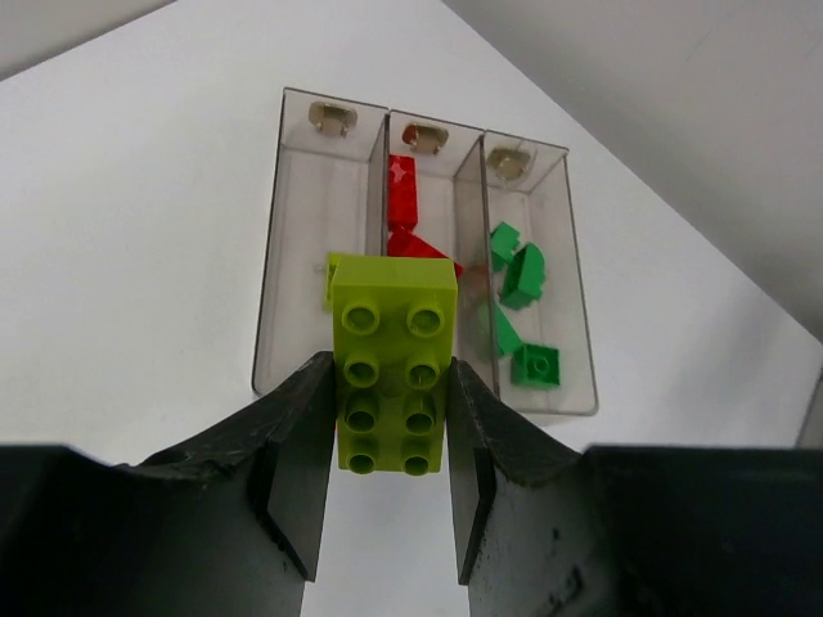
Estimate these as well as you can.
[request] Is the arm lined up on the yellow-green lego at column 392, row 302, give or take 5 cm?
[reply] Yes
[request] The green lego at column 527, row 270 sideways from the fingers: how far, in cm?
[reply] right 9.9
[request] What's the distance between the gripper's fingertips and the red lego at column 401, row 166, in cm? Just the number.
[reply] 30.8
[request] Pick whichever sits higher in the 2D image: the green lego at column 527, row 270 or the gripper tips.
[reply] The green lego at column 527, row 270
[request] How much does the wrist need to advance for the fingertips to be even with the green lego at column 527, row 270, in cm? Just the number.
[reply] 20.8
